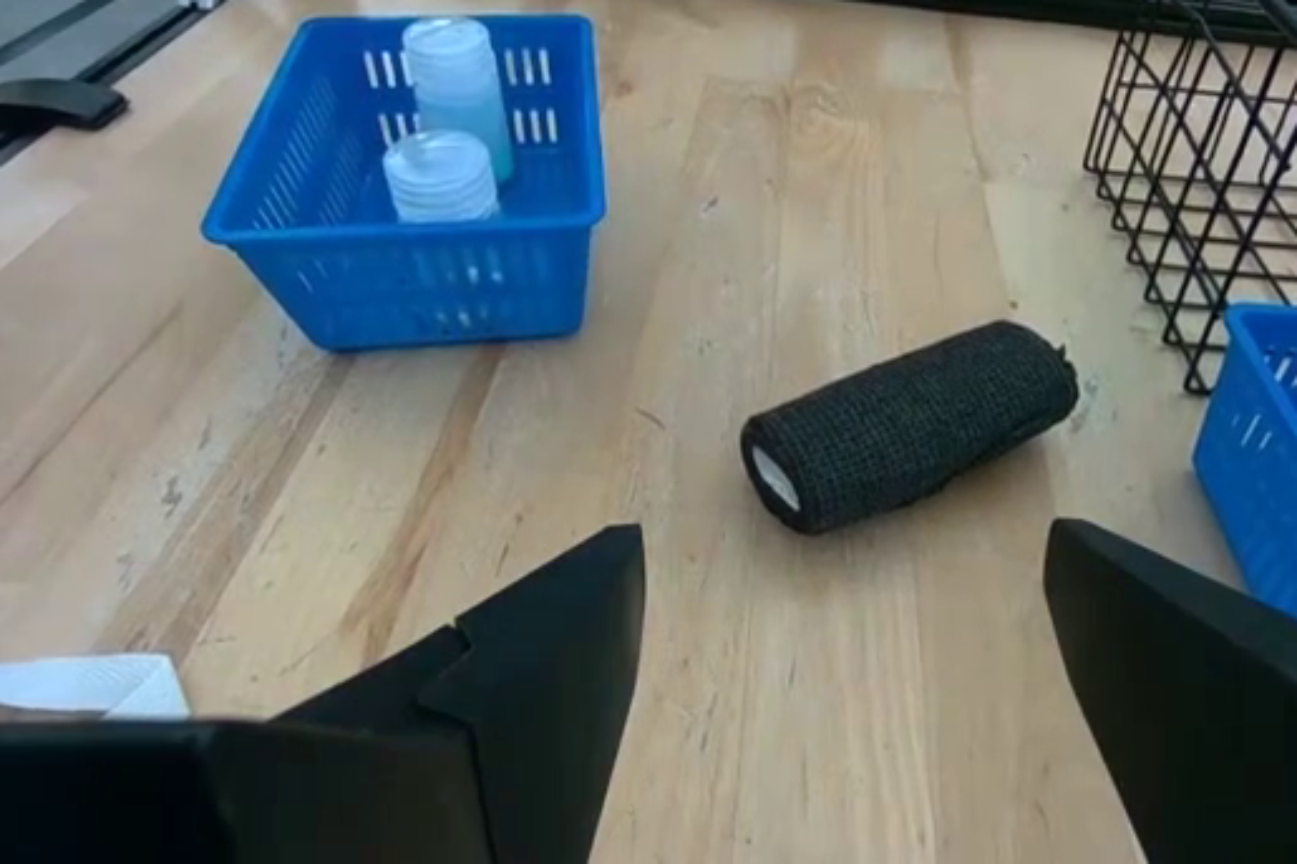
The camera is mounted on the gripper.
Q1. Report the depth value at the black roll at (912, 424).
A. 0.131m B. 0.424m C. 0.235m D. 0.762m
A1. C.

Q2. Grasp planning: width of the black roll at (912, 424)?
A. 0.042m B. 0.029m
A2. A.

